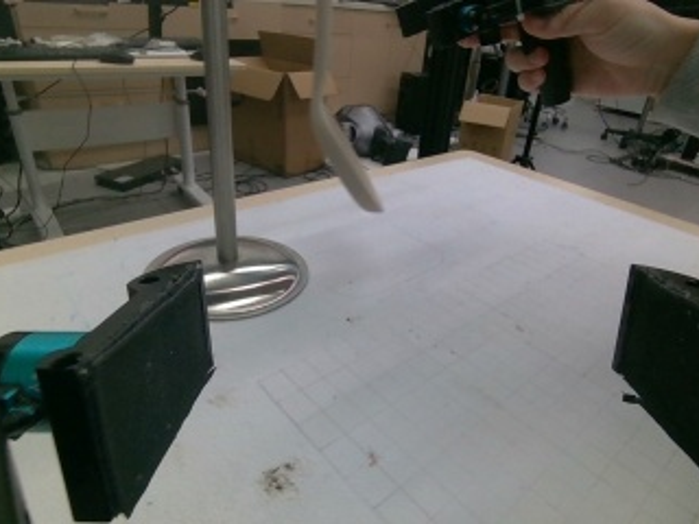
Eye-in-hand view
Estimate the distance that separates the point at 38,239 and the point at 239,258. Use centimeters. Answer: 166.8 cm
I'm wondering how far the point at 237,332 is from the point at 660,20. Use centimeters. Answer: 37.4 cm
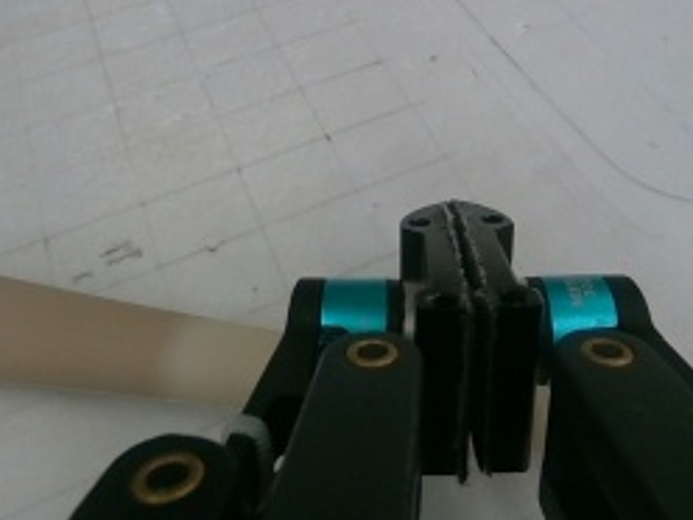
Estimate the distance that separates the point at 34,370 and the point at 392,345. Use centimeters. Answer: 8.2 cm
I'm wondering how far the point at 509,163 is from the point at 507,99. Use centimeters. Answer: 2.2 cm
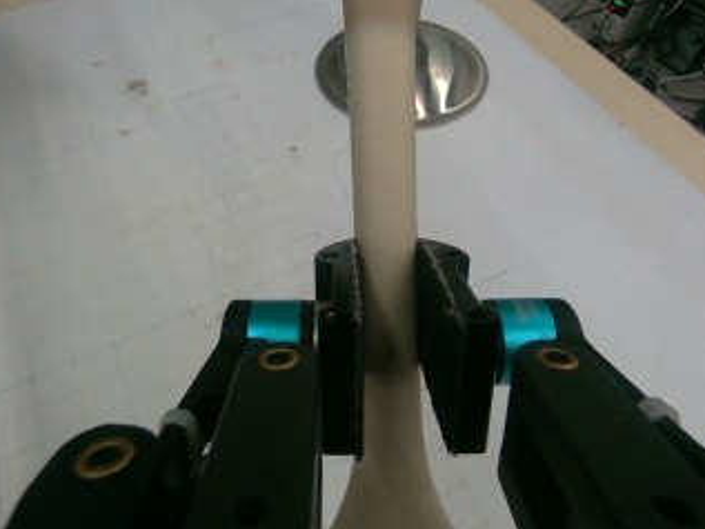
Estimate the distance that separates the point at 488,205 and the point at 592,134. Use centimeters. Answer: 11.8 cm
I'm wondering how far the point at 163,121 is from the point at 98,356. Use centimeters. Answer: 20.0 cm
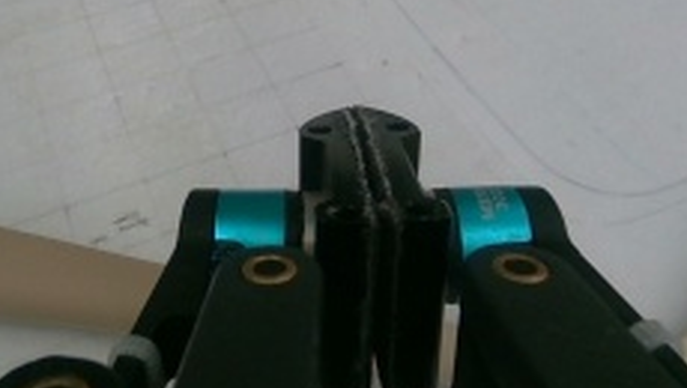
Estimate the distance that separates the point at 407,186 and the point at 123,377. Use centimeters. Answer: 3.8 cm
I'm wondering how far the point at 237,73 is from the point at 231,52. Use centimeters. Answer: 1.0 cm
